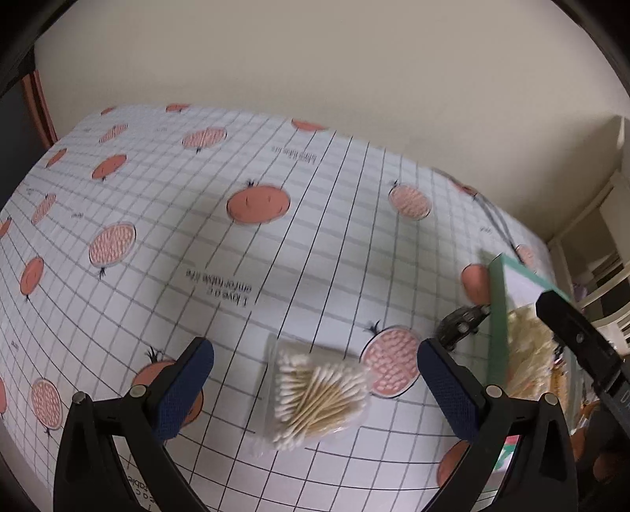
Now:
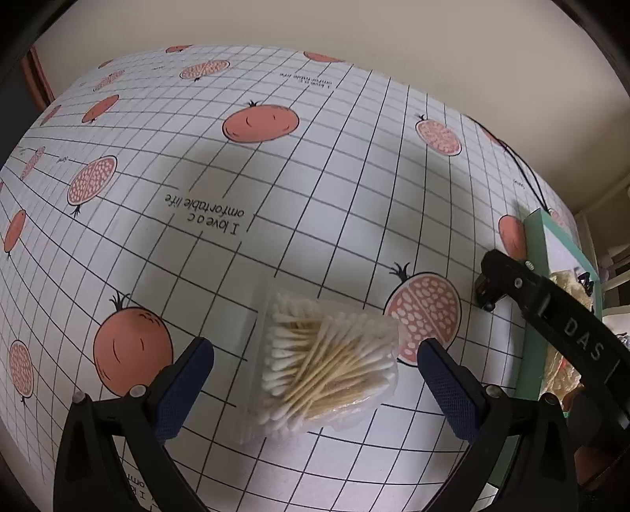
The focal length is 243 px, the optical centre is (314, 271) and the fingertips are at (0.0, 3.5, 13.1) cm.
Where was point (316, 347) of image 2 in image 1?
[310, 387]
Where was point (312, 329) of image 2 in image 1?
[307, 375]
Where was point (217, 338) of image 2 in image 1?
[238, 384]
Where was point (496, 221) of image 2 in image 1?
[459, 272]
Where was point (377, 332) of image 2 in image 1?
[353, 374]
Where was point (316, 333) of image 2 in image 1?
[310, 378]
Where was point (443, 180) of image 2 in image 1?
[411, 245]
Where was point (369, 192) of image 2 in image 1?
[348, 263]
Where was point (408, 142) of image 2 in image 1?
[381, 213]
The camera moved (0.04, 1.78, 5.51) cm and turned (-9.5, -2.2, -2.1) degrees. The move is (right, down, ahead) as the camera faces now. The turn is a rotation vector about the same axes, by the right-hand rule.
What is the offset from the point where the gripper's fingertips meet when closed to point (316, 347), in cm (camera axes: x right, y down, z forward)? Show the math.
In image 1: (310, 387)
Lens distortion: small
With the camera's turn undone = (310, 387) rotated by (9.5, 2.2, 2.1) degrees = (316, 341)
Parallax in y = 341 - 347 = -6 px, too small to triangulate
Estimated depth ~ 11.1 cm
Right of the camera = (x - centre x) * depth / focal length = (316 - 314) * 11.1 / 243 = 0.1 cm
Down from the camera = (y - centre y) * depth / focal length = (347 - 271) * 11.1 / 243 = 3.5 cm
From the fingertips = (right, down, depth) - fingertips = (0.1, 3.5, 11.1) - (0.0, 3.5, 13.1) = (0.1, 0.0, -2.0) cm
Between the fingers? yes
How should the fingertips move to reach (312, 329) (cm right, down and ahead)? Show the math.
In image 1: (307, 375)
Lens distortion: small
With the camera's turn undone = (307, 375) rotated by (9.5, 2.2, 2.1) degrees = (314, 330)
Parallax in x = 314 - 312 = 2 px, too small to triangulate
Estimated depth ~ 11.8 cm
Right of the camera = (x - centre x) * depth / focal length = (312 - 314) * 11.8 / 243 = -0.1 cm
Down from the camera = (y - centre y) * depth / focal length = (329 - 271) * 11.8 / 243 = 2.8 cm
From the fingertips = (right, down, depth) - fingertips = (-0.1, 2.8, 11.8) - (0.0, 3.5, 13.1) = (-0.1, -0.7, -1.3) cm
Between the fingers? yes
